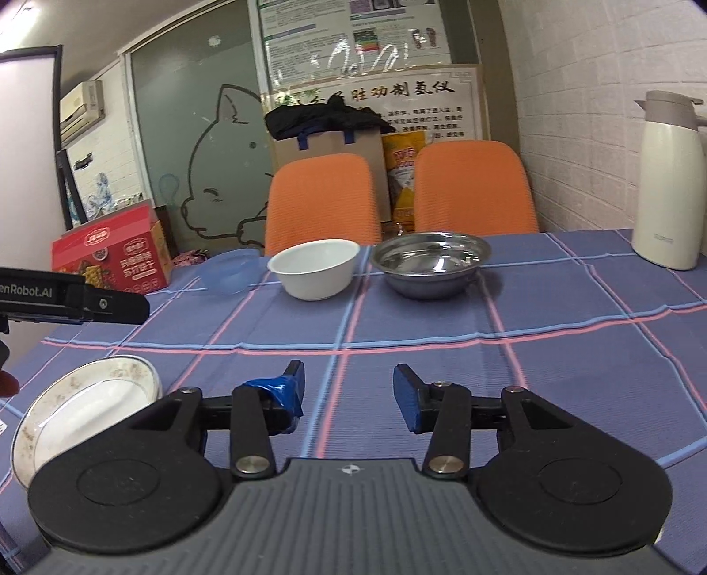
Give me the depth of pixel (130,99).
52.7 in.
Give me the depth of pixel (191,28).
45.0 in.
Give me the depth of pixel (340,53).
45.0 in.
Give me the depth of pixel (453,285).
13.3 in.
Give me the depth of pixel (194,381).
11.1 in.
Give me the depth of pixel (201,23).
44.4 in.
